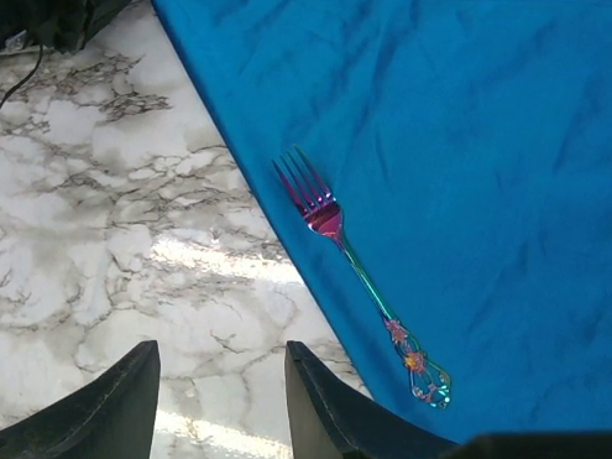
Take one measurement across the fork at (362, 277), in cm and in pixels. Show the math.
Physical span ≈ 21.3 cm
Endpoints: (283, 153), (445, 407)
Apparent span = √((445 − 283)² + (407 − 153)²) = 301 px
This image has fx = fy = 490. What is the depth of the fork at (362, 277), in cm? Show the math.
Depth = focal length × physical span / apparent span = 490 × 21.3 / 301 = 34.7 cm
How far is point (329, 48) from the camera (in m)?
0.364
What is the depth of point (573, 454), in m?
0.033
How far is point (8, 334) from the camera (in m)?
0.437
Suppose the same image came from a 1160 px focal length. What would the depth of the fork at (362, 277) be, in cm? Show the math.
Depth = focal length × physical span / apparent span = 1160 × 21.3 / 301 = 82.1 cm
